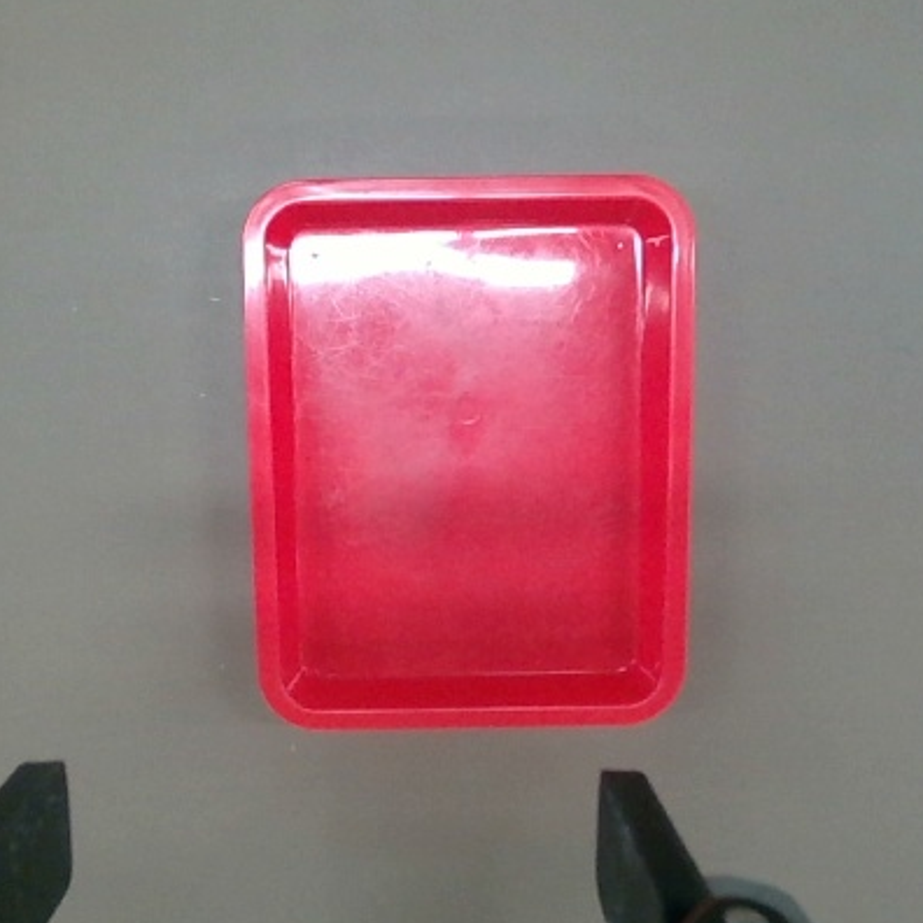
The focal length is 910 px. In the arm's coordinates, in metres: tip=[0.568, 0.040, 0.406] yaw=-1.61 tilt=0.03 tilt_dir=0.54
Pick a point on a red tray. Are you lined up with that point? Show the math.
Red tray: at (471, 341)
Going straight down, the gripper lands at: (389, 495)
Error right in the image ≈ 0.051 m
Error up in the image ≈ 0.096 m
Image right, in the arm's axes = (cos(yaw), sin(yaw)) = (cos(-1.61), sin(-1.61)) = (-0.039, -0.999)
Image up, in the arm's axes = (-sin(yaw), cos(yaw)) = (0.999, -0.039)
Move = error right * image right + error up * image up = 0.051 * (-0.039, -0.999) + 0.096 * (0.999, -0.039) = (0.094, -0.055) m
Goal = tip + move = (0.568, 0.040) + (0.094, -0.055) = (0.662, -0.015) m
Distance to move = sqrt(0.094^2 + (-0.055)^2) = 0.109 m
Lined up (within 0.02 m)? 0.109 >= 0.02, so no
